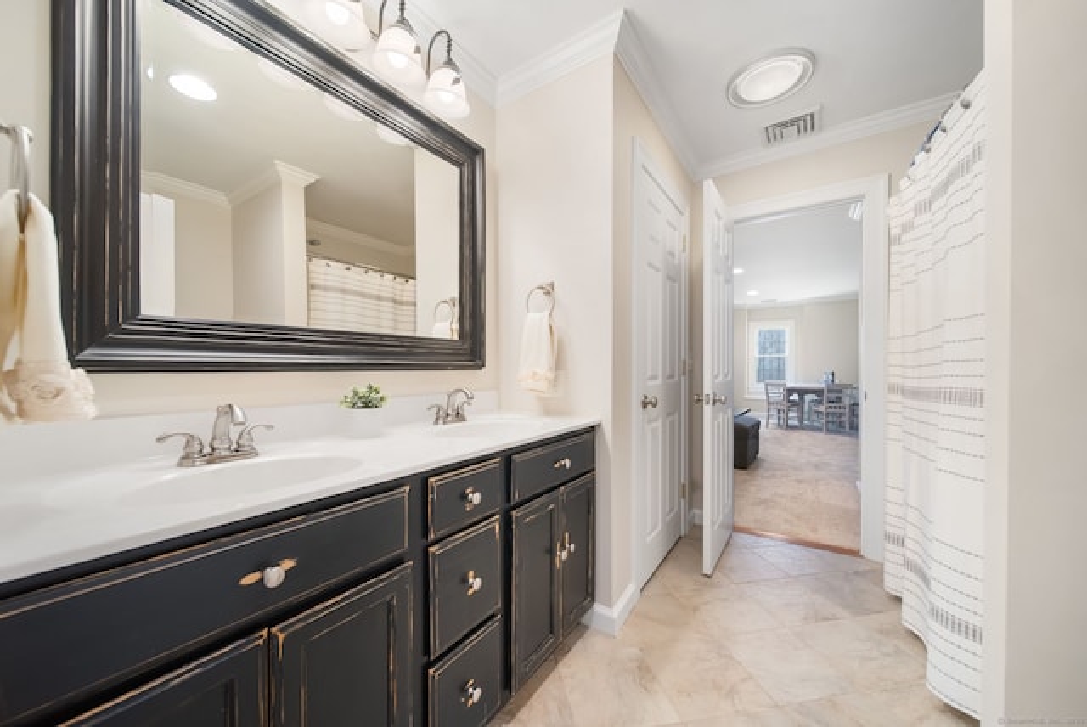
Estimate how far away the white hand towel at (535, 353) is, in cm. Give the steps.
Edge pixels: (540, 311), (536, 393)
Real span ≈ 35.0 cm
Span in pixels = √((540 − 536)² + (393 − 311)²) = 82 px
Focal length ≈ 380 px
Depth = focal length × real span / span in pixels = 380 × 35.0 / 82 = 162.2 cm
